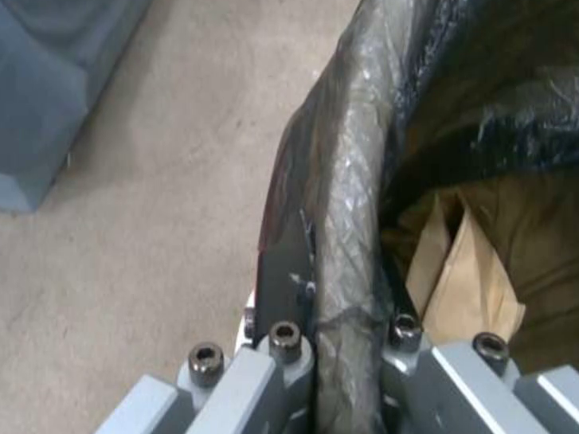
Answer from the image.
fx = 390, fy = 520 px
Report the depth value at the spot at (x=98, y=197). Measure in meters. ~0.631 m
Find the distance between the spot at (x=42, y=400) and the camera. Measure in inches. ~18.4 in
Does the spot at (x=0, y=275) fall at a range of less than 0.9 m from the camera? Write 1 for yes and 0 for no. 1
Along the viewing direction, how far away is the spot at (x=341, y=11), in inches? ~37.3 in
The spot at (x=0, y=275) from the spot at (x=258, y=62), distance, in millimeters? ~559 mm
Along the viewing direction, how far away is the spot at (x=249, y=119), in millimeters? ~746 mm
